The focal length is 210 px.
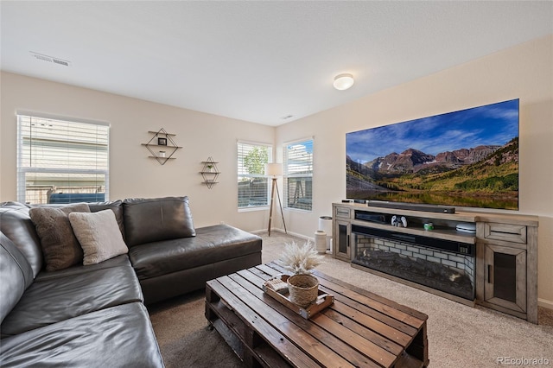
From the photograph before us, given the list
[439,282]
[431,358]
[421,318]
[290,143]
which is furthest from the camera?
[290,143]

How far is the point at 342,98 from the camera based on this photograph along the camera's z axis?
11.1 ft

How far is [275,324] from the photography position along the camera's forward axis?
3.83ft

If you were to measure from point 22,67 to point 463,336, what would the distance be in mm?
5101

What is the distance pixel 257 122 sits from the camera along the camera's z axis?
4.71m

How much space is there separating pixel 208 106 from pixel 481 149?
3.80m

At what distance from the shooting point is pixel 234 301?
1400 millimetres

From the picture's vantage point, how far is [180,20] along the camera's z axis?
1806 millimetres

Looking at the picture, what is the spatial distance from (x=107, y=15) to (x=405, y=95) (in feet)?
10.9

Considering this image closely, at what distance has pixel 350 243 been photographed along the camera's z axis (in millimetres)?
3025

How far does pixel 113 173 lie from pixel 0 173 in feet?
3.49

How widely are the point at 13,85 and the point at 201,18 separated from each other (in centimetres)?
271

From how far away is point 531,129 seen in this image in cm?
203

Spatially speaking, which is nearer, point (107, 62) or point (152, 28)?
point (152, 28)

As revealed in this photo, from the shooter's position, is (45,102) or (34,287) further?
(45,102)

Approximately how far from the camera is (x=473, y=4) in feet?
5.38

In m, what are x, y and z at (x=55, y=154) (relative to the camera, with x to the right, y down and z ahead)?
(-2.96, -0.40, 2.87)

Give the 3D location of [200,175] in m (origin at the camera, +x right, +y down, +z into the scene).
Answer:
(-1.42, -0.15, 4.03)

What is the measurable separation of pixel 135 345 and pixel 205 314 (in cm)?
92

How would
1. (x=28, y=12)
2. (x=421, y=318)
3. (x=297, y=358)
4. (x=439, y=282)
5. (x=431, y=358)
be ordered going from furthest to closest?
1. (x=439, y=282)
2. (x=28, y=12)
3. (x=431, y=358)
4. (x=421, y=318)
5. (x=297, y=358)

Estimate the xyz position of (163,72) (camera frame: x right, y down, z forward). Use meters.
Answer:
(-1.39, -1.37, 2.64)

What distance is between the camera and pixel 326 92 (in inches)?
125

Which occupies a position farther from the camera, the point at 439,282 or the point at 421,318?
the point at 439,282
